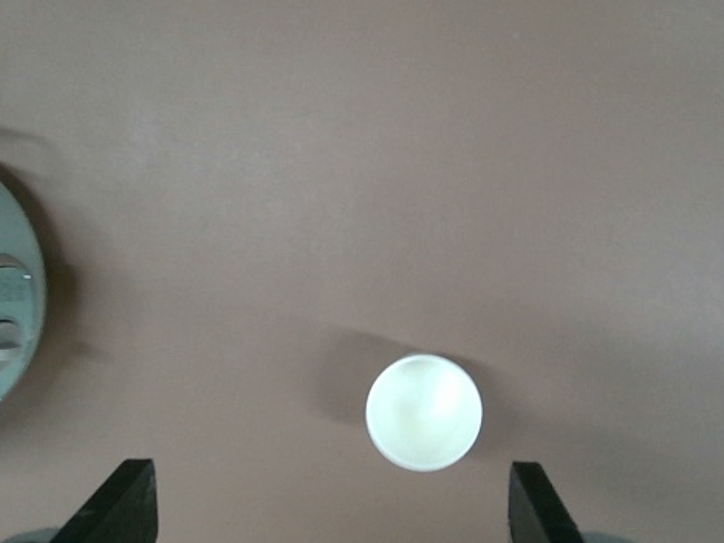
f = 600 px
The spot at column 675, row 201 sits 462 mm from the camera.
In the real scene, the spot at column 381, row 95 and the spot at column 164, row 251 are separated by 218 mm, point to point.
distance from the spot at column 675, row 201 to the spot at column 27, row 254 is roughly 503 mm
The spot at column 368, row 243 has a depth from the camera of 482 mm.
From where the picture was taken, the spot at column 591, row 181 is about 467 mm away.
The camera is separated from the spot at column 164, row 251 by 495 mm.
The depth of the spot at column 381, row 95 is 477 mm.
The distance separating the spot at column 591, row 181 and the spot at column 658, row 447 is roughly 217 mm.
